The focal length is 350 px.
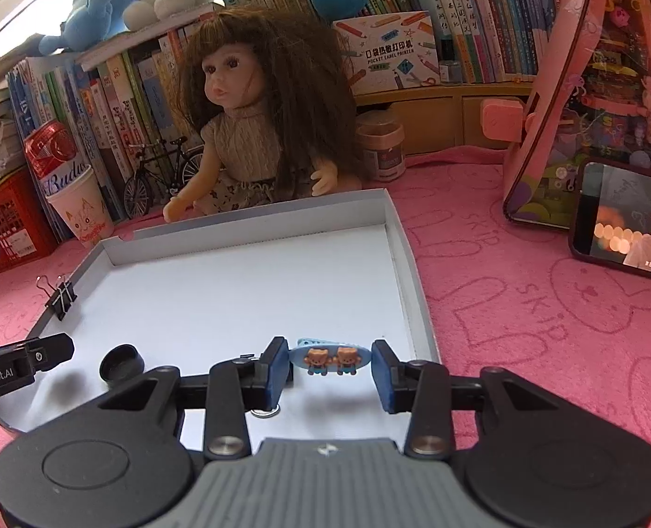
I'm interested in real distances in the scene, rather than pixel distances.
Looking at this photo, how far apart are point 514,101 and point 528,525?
32.5 cm

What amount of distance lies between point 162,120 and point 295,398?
41.6cm

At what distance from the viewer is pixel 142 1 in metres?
0.334

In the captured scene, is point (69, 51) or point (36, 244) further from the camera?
point (36, 244)

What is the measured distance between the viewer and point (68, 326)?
0.251 meters

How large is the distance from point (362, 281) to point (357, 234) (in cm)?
6.0

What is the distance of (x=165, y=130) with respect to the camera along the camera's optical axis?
1.374ft

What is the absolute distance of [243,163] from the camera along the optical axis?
34.2cm

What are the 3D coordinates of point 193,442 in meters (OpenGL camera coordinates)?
(-0.073, -0.098, -0.163)

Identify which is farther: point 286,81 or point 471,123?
point 471,123

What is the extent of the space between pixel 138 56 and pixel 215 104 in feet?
0.596

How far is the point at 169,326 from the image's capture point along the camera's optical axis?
0.792ft

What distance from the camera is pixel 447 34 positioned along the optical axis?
1.106ft

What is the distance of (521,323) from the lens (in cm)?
18.8

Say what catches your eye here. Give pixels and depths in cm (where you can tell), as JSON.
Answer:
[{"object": "clip", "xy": [331, 356], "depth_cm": 13.3}, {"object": "phone", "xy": [638, 222]}]

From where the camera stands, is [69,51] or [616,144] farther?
[69,51]

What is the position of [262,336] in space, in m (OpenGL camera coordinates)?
(-0.041, -0.047, -0.219)

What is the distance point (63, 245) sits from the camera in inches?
17.26
